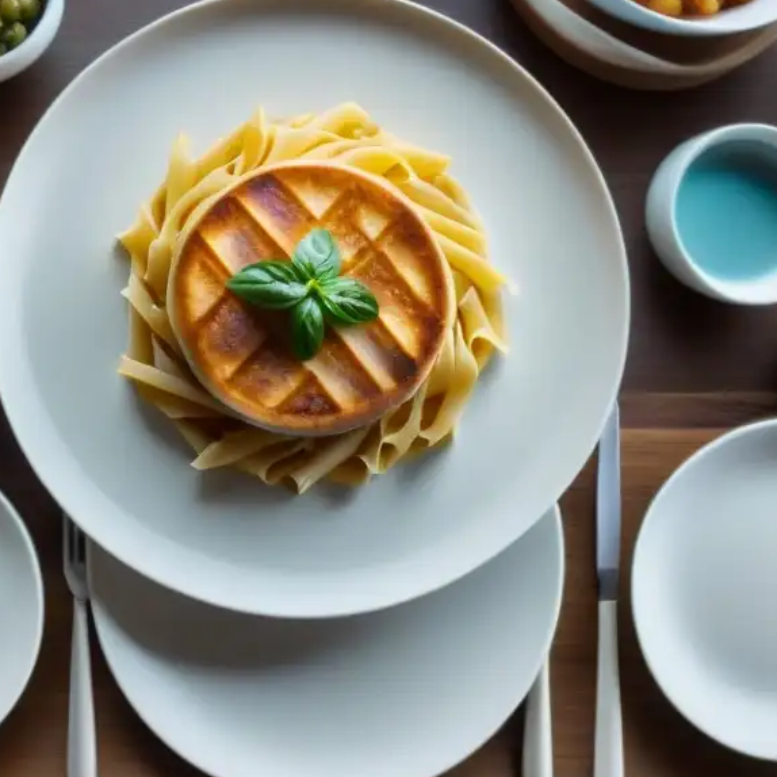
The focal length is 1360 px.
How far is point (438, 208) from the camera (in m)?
0.644
